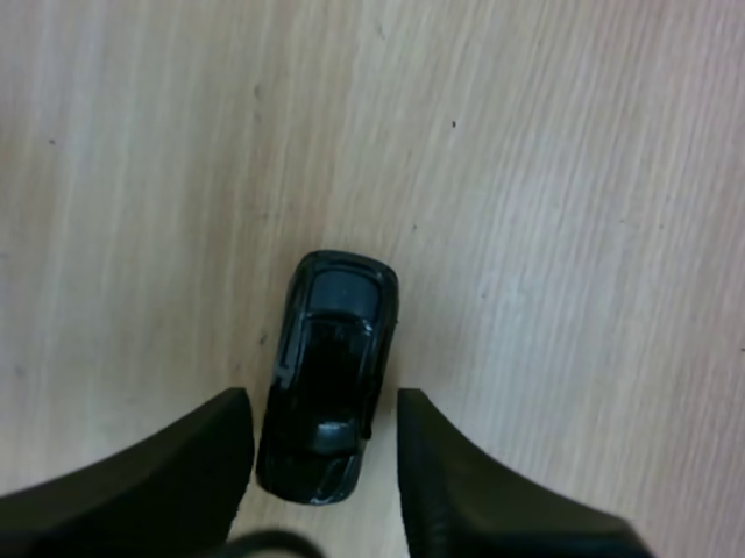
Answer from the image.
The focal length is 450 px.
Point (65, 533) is 3 inches above the work surface.
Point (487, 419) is 0 inches above the work surface.
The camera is 5 inches above the work surface.
